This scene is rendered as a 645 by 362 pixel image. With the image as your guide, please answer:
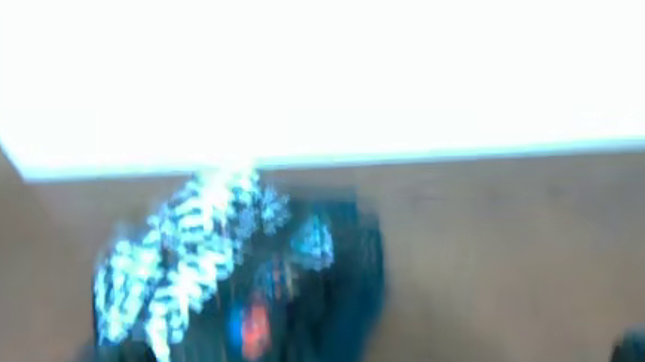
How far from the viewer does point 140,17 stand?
24.84 inches

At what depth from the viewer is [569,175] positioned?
26.78 inches

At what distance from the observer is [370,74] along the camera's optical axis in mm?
660

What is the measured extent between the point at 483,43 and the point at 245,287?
1.413 feet

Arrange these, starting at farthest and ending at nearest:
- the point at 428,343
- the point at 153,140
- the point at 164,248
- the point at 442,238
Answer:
the point at 153,140, the point at 442,238, the point at 428,343, the point at 164,248

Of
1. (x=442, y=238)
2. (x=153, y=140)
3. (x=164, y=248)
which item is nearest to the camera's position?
(x=164, y=248)

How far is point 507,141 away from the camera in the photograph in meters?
0.722

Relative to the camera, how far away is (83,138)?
765mm

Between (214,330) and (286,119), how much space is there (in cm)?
36.7

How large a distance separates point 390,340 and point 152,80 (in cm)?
46.6

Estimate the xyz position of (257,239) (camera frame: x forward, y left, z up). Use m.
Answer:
(0.492, 0.062, -0.059)

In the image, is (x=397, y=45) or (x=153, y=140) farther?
(x=153, y=140)

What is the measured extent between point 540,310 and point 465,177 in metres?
0.237

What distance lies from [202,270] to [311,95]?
0.327m

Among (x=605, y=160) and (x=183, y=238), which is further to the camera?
(x=605, y=160)

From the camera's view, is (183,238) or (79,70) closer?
(183,238)

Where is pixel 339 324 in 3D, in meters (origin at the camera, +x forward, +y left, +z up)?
(0.487, -0.018, -0.145)

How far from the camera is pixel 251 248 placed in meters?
0.478

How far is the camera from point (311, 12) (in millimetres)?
609

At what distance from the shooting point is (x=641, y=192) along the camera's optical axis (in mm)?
639

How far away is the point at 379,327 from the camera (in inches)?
21.42

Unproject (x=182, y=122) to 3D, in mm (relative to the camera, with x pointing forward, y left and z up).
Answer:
(736, 201, 85)

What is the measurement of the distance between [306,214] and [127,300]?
19.6cm
